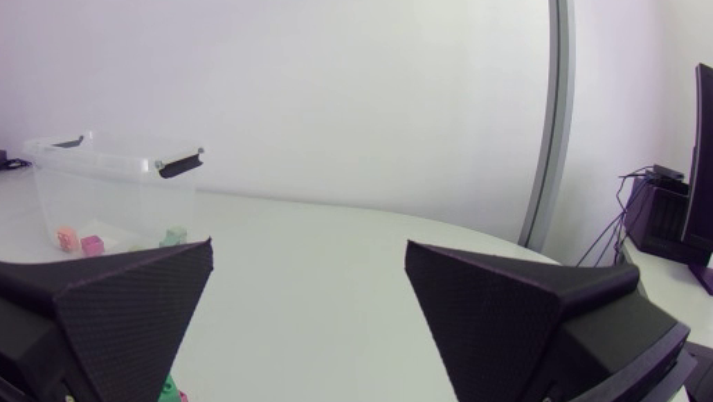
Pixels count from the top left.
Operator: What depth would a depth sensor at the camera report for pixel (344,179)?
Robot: 81.6cm.
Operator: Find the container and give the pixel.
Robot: (110,191)
